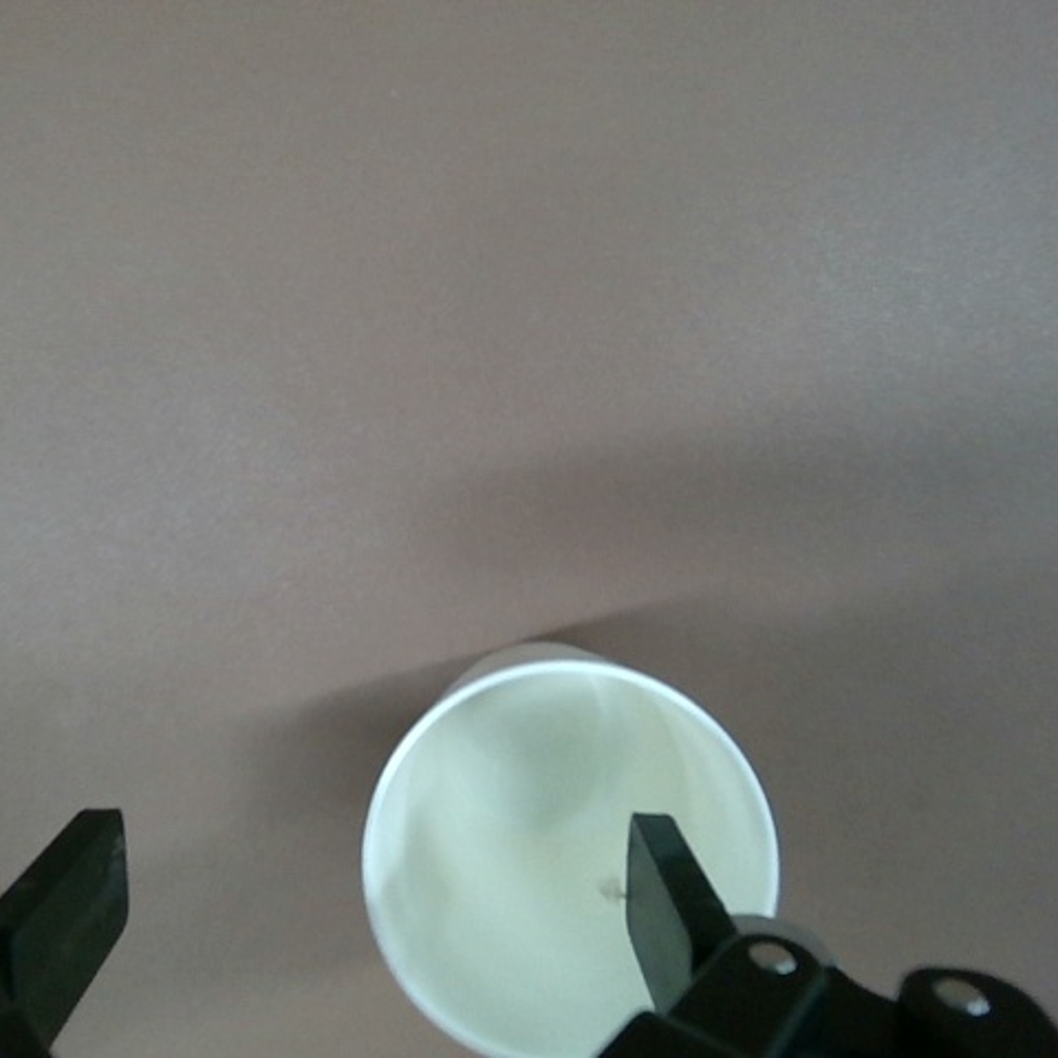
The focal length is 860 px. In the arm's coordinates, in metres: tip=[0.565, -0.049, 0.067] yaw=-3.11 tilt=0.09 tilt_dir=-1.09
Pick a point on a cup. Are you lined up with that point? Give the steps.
Cup: pixel (508, 794)
Going straight down, the gripper lands at: (376, 861)
Error right in the picture ≈ 0.028 m
Error up in the picture ≈ -0.007 m, ignoring height (the point only appears above the landing spot because of the viewpoint)
Picture right, in the arm's axes = (cos(yaw), sin(yaw)) = (cos(-3.11), sin(-3.11)) = (-1.000, -0.032)
Picture up, in the arm's axes = (-sin(yaw), cos(yaw)) = (0.032, -1.000)
Move = error right · picture right + error up · picture up = 0.028 · (-1.000, -0.032) + (-0.007) · (0.032, -1.000) = (-0.028, 0.006) m
New position = tip + move = (0.565, -0.049) + (-0.028, 0.006) = (0.537, -0.043) m
Length of the move = √((-0.028)² + 0.006²) = 0.029 m
Lined up (within 0.02 m)? 0.029 ≥ 0.02, so no
